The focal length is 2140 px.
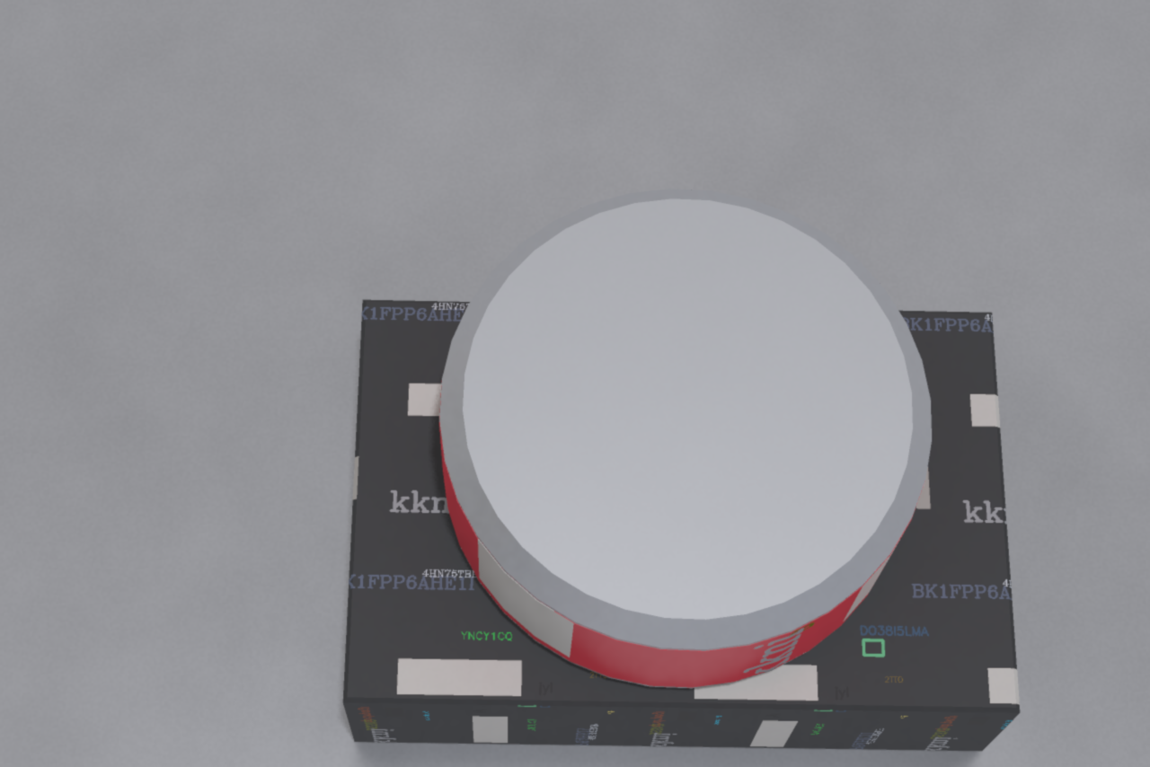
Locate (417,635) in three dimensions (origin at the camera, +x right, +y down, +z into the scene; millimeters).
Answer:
(-28, 45, 385)

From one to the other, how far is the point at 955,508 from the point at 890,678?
0.115 feet

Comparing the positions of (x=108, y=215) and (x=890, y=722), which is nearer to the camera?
(x=890, y=722)

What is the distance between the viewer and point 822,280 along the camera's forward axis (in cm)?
37.5

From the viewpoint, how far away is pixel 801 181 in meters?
0.459

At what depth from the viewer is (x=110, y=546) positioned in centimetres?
42.4

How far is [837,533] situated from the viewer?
35.7 centimetres

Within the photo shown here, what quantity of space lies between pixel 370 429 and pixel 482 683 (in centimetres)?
5.3

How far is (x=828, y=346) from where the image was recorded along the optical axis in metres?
0.370

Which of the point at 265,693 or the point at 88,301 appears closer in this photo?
the point at 265,693

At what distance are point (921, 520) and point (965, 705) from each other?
0.115 feet

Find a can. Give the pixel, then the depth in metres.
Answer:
[682, 436], 0.363 metres

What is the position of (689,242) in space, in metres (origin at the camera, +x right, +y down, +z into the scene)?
(0.020, -0.025, 0.377)

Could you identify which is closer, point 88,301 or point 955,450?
point 955,450

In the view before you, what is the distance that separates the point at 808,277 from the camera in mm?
375

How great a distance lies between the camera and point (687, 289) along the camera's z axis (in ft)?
1.224

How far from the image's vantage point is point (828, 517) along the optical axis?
1.176 feet

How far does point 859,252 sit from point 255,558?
0.464 ft
